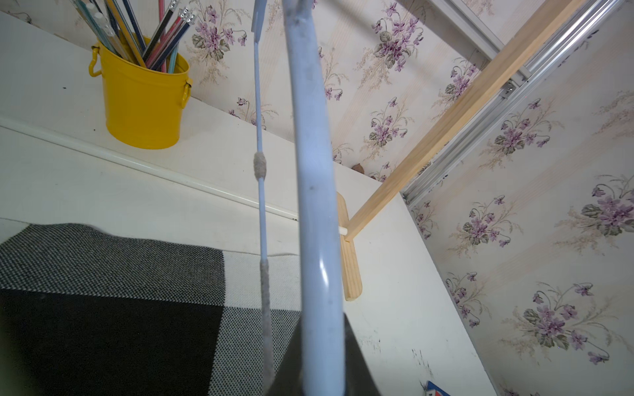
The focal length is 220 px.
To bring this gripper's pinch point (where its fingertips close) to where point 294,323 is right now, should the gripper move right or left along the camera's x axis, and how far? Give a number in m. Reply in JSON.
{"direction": "left", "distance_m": 0.030}

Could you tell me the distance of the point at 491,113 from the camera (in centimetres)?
58.5

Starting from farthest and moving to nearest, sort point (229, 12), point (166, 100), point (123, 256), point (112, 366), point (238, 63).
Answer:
point (238, 63)
point (229, 12)
point (166, 100)
point (123, 256)
point (112, 366)

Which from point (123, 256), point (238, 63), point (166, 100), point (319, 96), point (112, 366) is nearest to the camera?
point (319, 96)

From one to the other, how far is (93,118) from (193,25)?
25.0 cm

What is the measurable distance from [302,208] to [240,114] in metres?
0.554

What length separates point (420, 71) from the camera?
53.3 centimetres

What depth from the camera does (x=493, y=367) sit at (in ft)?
1.501

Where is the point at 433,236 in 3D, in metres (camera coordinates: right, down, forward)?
(0.341, 0.109, 0.666)

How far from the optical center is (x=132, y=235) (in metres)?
0.250

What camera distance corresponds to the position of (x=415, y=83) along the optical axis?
0.552 metres

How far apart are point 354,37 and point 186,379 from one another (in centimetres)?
57.8

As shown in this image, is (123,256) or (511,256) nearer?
(123,256)

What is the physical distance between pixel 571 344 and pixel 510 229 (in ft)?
0.683

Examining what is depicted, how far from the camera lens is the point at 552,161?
47.4 cm

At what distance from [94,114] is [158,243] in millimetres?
231

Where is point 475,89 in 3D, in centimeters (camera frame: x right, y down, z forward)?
(18.2, -11.6, 25.8)

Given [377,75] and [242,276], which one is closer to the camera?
[242,276]

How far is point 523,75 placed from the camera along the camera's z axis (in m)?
0.524

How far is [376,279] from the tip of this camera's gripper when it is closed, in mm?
335

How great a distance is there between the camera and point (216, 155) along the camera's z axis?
400mm

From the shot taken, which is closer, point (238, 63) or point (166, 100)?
point (166, 100)

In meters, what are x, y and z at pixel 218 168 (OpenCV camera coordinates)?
(-0.174, -0.046, 0.382)

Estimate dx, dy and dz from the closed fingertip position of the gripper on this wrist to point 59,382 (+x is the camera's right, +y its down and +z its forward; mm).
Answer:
(-175, 65, 54)

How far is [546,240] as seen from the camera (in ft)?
1.471

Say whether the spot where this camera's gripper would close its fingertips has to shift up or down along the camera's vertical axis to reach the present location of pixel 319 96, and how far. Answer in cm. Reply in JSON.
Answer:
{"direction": "up", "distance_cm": 7.9}

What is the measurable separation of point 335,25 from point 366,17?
0.212 feet
